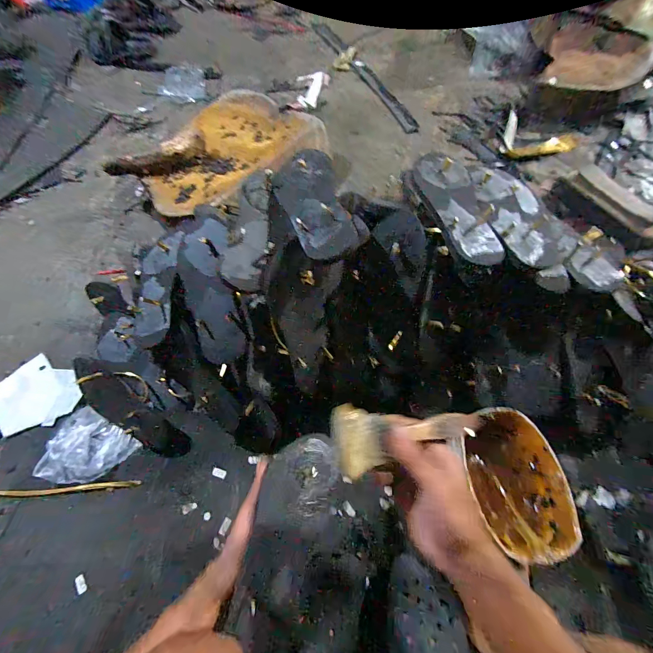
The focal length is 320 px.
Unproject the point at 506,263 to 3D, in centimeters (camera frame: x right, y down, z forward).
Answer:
(25.7, -9.0, 46.1)

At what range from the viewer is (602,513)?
1.590 feet

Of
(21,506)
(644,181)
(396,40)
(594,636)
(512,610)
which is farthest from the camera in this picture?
(396,40)

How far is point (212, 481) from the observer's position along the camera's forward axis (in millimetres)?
562

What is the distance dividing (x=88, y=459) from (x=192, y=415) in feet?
0.610

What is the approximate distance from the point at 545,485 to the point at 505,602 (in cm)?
27.8

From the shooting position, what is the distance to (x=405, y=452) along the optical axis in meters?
0.287

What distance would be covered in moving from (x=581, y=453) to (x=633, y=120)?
3.017 feet

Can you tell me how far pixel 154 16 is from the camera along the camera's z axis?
118.7 cm

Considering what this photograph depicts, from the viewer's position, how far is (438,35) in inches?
42.73

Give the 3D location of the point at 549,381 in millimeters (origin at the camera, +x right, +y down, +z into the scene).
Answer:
(362, 89, 524)

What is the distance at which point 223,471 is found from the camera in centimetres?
56.8

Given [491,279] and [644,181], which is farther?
[644,181]

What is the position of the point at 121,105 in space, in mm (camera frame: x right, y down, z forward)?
(-687, -743, 1083)

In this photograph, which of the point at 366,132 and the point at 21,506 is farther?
the point at 366,132

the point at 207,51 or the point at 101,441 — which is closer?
the point at 101,441

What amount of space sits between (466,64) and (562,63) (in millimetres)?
276

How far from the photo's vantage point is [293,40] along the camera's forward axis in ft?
3.814

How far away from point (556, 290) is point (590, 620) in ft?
1.514

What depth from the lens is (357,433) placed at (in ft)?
0.943

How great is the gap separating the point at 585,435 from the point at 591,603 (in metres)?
0.226

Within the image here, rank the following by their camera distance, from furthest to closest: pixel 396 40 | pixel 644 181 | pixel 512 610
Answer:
pixel 396 40, pixel 644 181, pixel 512 610

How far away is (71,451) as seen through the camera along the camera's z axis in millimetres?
582
